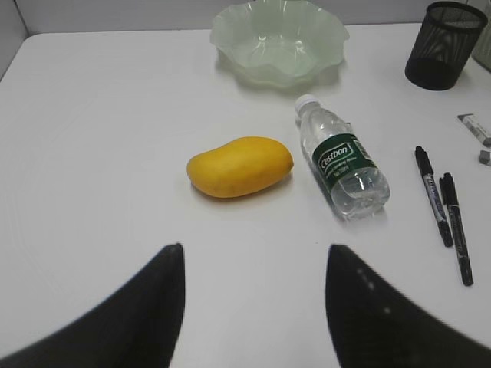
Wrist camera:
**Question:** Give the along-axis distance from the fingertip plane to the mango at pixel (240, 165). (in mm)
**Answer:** Approximately 278 mm

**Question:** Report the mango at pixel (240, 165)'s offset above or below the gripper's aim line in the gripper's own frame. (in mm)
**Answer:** 63 mm down

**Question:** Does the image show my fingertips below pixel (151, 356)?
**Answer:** No

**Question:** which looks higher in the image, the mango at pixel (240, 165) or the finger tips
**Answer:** The mango at pixel (240, 165)

